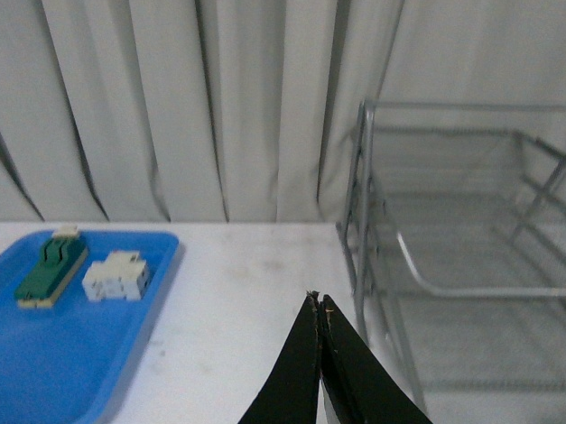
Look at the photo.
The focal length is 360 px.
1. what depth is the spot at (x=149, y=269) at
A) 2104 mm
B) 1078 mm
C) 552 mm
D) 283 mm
C
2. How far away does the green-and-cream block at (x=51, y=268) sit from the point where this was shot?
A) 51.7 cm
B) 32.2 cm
A
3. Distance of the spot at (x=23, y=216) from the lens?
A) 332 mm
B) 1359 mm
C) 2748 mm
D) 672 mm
D
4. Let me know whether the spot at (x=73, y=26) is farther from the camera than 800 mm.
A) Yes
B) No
B
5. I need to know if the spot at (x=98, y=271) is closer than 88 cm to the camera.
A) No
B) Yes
B
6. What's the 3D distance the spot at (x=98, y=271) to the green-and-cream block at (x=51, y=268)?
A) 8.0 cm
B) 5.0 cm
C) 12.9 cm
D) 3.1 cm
A
